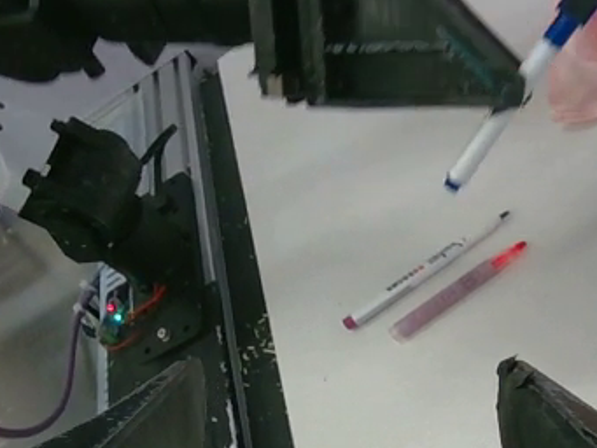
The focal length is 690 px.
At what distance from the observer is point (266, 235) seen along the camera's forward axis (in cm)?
57.8

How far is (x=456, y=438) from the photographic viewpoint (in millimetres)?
385

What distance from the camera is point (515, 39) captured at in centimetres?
54.3

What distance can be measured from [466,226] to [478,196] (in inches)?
0.98

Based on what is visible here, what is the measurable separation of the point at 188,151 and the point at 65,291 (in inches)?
7.22

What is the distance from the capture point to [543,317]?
39.7 cm

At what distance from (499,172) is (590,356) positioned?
0.517 ft

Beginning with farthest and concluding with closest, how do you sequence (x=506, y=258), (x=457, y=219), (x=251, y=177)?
(x=251, y=177)
(x=457, y=219)
(x=506, y=258)

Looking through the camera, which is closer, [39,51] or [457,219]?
[39,51]

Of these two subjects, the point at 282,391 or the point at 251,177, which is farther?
the point at 251,177

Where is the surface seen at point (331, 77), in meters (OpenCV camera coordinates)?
(0.014, -0.058, 0.279)

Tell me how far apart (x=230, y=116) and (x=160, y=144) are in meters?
0.077

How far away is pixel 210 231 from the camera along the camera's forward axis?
0.617m

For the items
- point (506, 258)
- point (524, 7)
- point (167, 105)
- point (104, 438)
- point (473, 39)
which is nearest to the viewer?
point (104, 438)

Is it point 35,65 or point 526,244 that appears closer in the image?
point 35,65

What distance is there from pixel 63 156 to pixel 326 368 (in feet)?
0.805

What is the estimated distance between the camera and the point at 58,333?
657 millimetres

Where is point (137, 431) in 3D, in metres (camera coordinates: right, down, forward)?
(-0.024, 0.031, 0.103)

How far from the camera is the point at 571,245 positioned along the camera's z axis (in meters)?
0.414

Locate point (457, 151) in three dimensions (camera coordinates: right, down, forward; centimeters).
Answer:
(11.9, -5.4, 51.0)

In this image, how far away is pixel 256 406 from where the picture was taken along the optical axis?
1.611ft

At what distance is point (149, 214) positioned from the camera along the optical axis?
584 mm

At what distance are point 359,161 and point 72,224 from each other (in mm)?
226
